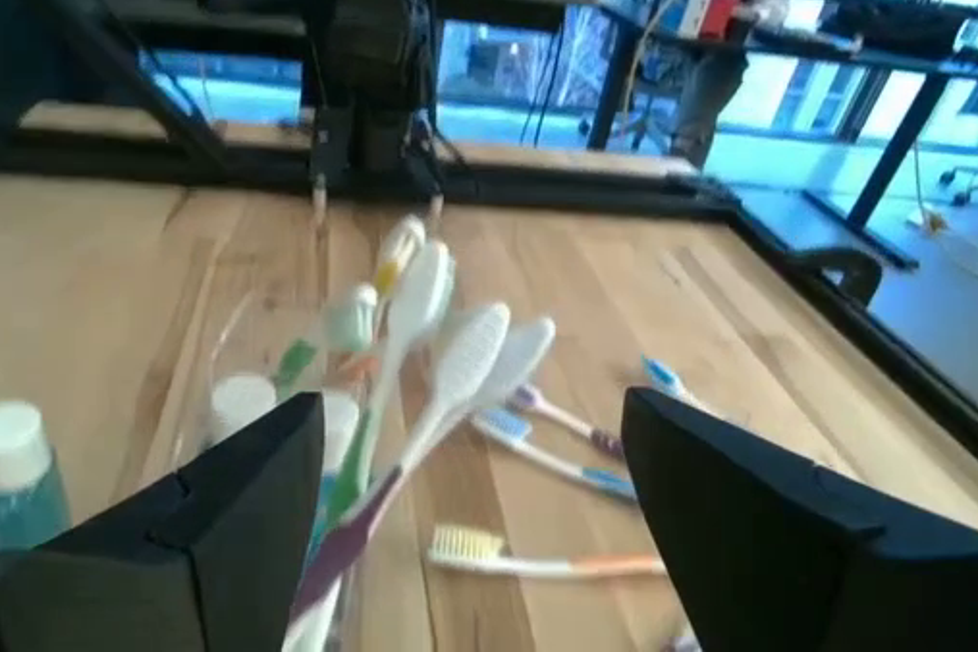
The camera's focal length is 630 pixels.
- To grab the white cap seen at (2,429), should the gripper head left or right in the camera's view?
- left
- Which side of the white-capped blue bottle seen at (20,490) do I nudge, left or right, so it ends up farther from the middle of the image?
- right
